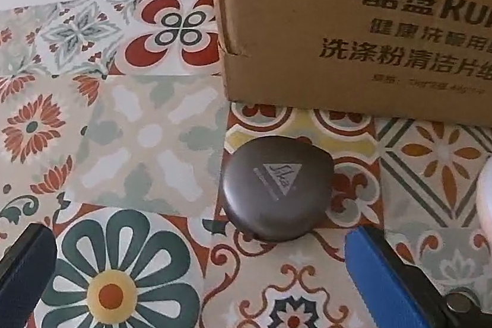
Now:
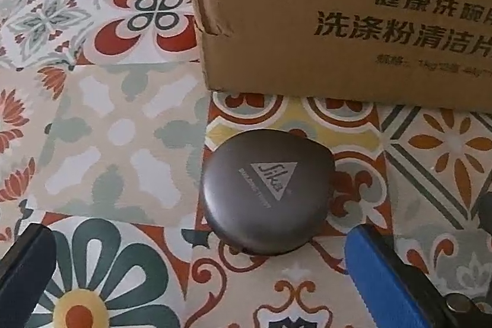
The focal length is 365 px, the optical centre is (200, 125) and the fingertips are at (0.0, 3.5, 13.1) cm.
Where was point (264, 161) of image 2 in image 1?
[274, 162]
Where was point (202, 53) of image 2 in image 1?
[224, 69]
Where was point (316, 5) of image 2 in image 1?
[321, 32]
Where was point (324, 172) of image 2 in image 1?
[325, 174]
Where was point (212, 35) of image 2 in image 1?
[232, 54]
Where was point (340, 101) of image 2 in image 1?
[342, 113]
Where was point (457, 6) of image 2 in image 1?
[442, 34]
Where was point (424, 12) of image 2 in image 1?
[412, 39]
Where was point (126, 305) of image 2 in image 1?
[152, 283]
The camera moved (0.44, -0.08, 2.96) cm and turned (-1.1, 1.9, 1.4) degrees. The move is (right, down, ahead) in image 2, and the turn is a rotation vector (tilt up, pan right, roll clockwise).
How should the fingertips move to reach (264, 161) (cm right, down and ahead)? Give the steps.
Match in image 1: (274, 162)
Lens distortion: small
Corrected for the turn = (274, 162) rotated by (1.1, -1.9, -1.4) degrees = (262, 153)
Shift in y = 153 - 161 = -8 px, too small to triangulate
Depth by eye ≈ 14.3 cm
Right of the camera = (x - centre x) × depth / focal length = (264 - 200) × 14.3 / 365 = 2.5 cm
Down from the camera = (y - centre y) × depth / focal length = (161 - 125) × 14.3 / 365 = 1.4 cm
Offset = (right, down, depth) - fingertips = (2.5, 1.4, 14.3) - (0.0, 3.5, 13.1) = (2.5, -2.1, 1.2) cm
Would the fingertips close on that exact spot? no
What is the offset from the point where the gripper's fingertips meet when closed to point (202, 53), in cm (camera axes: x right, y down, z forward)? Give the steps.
Match in image 1: (224, 69)
Lens distortion: small
Corrected for the turn = (224, 69) rotated by (1.1, -1.9, -1.4) degrees = (210, 61)
Shift in x = 210 - 202 = 8 px, too small to triangulate
Depth by eye ≈ 17.1 cm
Right of the camera = (x - centre x) × depth / focal length = (202 - 200) × 17.1 / 365 = 0.1 cm
Down from the camera = (y - centre y) × depth / focal length = (53 - 125) × 17.1 / 365 = -3.4 cm
Offset = (right, down, depth) - fingertips = (0.1, -3.4, 17.1) - (0.0, 3.5, 13.1) = (0.1, -6.9, 4.0) cm
Would the fingertips close on that exact spot? no
